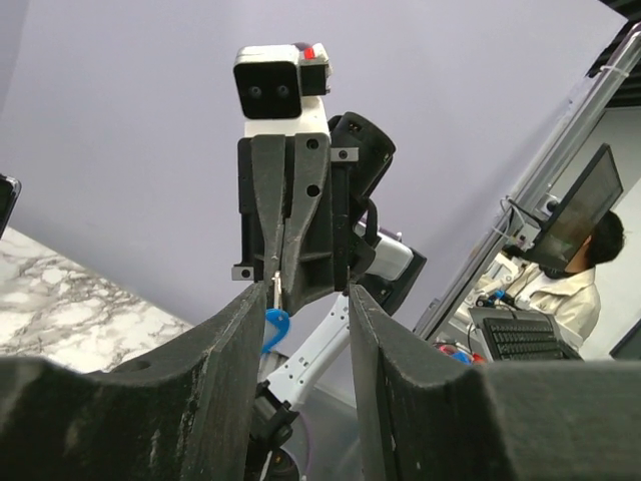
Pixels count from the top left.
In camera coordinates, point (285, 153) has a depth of 0.248 metres.
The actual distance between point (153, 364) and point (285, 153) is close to 0.190 metres.
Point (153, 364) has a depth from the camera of 0.077 metres.
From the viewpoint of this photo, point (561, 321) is 1.425 metres away.
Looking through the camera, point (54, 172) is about 0.868 metres away.
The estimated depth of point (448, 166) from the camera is 0.783 metres.
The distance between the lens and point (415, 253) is 0.603 metres.
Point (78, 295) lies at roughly 0.789 metres from the camera.
